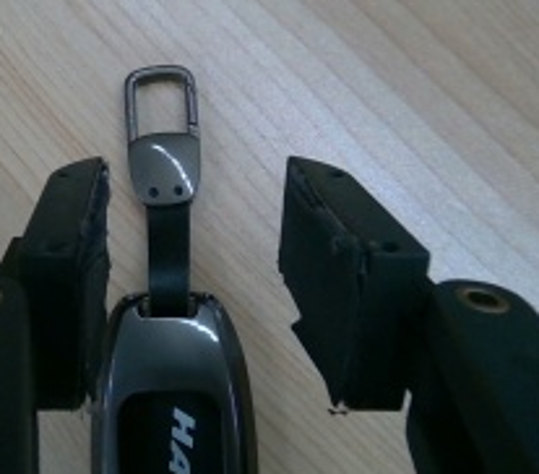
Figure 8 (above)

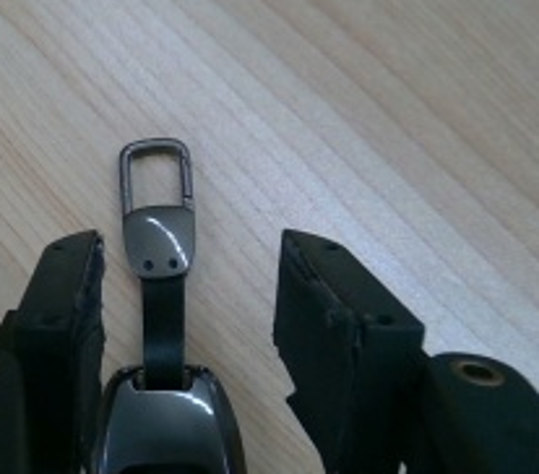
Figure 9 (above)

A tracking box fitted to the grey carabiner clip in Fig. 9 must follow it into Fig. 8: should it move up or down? up
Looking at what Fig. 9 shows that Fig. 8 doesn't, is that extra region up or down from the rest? up
